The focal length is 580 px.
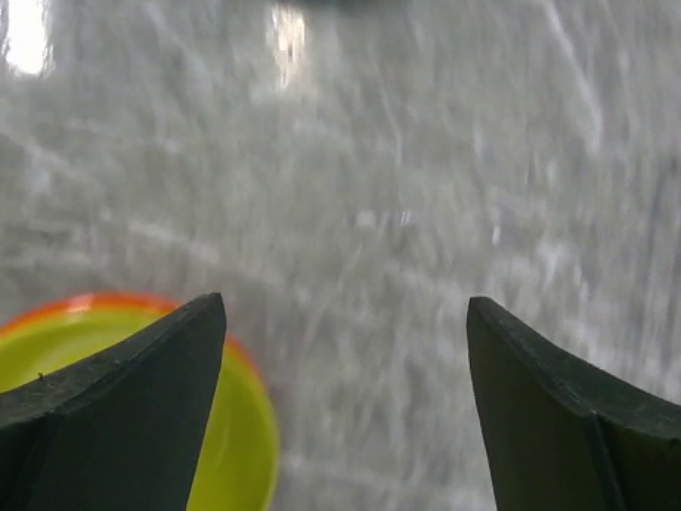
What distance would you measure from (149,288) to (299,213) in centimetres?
7.2

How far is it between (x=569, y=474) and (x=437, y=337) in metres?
0.220

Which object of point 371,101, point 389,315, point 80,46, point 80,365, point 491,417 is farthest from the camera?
point 389,315

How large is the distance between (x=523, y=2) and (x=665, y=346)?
21.5cm

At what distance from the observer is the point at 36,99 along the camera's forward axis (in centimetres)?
22.6

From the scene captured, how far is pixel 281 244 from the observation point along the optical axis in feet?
0.864

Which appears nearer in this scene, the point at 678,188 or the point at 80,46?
the point at 80,46

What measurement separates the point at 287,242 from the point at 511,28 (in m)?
0.148

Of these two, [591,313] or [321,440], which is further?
[591,313]

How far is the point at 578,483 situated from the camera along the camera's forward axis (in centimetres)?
7.2

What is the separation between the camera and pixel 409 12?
0.257 m

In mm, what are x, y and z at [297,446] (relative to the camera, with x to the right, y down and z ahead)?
(-21, 93, 286)

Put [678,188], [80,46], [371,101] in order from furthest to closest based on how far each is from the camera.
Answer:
[678,188] > [371,101] > [80,46]

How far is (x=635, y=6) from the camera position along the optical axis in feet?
0.937

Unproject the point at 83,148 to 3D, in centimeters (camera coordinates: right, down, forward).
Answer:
(-10.3, -4.3, 23.4)

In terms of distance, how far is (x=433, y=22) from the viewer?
26.0 cm

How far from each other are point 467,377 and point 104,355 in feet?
0.758

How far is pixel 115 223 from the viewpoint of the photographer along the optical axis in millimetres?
243

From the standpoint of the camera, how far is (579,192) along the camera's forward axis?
11.78 inches

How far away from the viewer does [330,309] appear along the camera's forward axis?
27.6 centimetres

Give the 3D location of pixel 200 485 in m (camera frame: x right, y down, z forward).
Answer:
(-0.057, 0.093, 0.240)

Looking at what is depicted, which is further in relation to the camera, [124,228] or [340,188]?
[340,188]

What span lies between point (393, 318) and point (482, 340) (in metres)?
0.156
